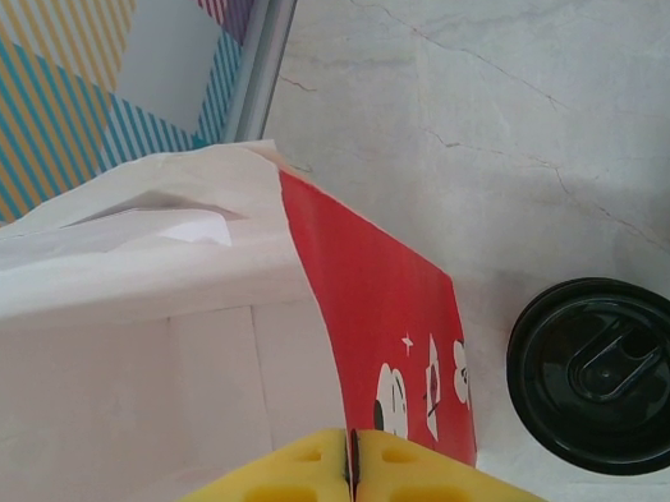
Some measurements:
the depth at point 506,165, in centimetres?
30.7cm

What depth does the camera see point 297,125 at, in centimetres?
35.5cm

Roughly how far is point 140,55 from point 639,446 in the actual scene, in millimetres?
359mm

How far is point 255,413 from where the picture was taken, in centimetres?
33.0cm

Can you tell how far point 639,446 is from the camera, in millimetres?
230mm

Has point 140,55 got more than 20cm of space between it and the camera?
Yep

